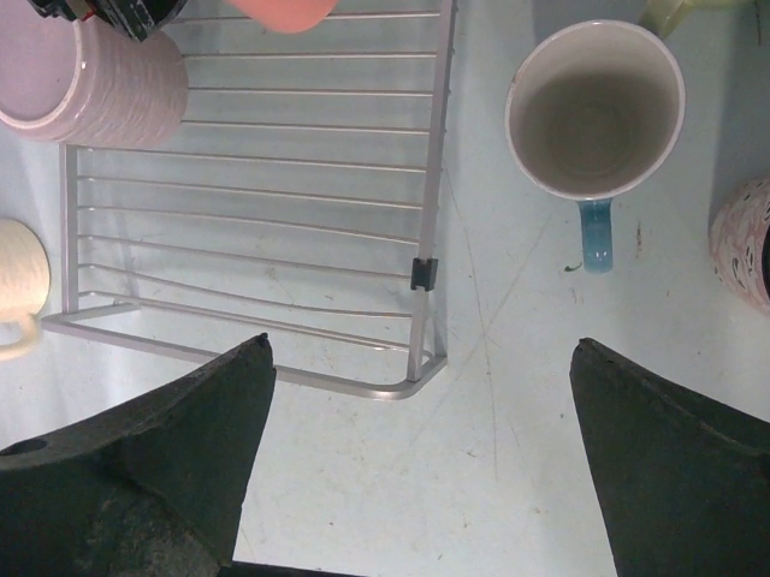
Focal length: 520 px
### Suppose a toy car drives from the pink cup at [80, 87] straight to the photo's right side. Does it have to cross the middle of the photo?
yes

### If someone looks at this photo as it is, which side, right or left, should they search for the pink cup?
left

### If the hand sits mid-frame, which side of it, right or left, has less room to spare because of the dish rack at [247, 231]?
left

